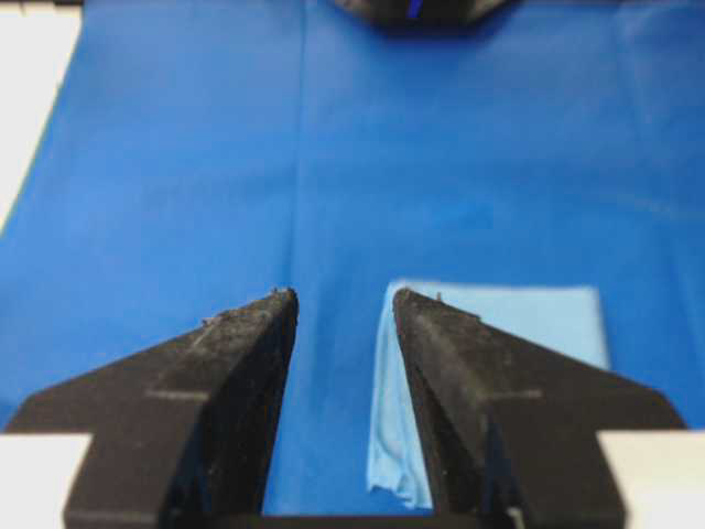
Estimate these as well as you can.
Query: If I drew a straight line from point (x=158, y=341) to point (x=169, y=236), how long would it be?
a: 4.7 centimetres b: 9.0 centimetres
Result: b
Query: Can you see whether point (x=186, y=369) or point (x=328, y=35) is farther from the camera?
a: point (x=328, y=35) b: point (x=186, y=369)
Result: a
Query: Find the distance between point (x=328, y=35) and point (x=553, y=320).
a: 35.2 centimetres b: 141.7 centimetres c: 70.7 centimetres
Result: a
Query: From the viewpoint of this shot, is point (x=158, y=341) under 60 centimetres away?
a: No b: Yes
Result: b
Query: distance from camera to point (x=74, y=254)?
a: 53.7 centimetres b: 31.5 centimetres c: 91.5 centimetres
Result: a
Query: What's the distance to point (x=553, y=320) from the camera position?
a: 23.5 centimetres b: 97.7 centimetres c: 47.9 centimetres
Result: c
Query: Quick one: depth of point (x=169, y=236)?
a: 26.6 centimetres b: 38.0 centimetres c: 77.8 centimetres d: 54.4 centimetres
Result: d
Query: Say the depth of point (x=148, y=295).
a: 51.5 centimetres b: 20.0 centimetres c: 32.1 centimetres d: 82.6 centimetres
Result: a
